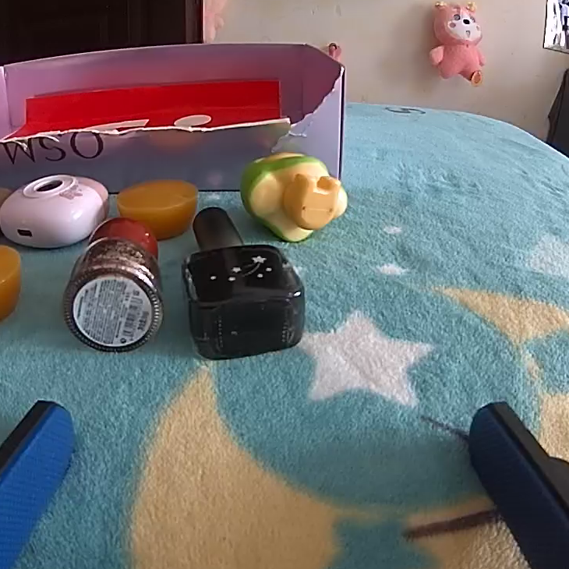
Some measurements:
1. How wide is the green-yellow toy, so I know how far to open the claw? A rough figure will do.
4 cm
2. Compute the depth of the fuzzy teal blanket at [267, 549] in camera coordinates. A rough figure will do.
9 cm
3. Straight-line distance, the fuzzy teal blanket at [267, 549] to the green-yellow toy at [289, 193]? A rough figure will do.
14 cm
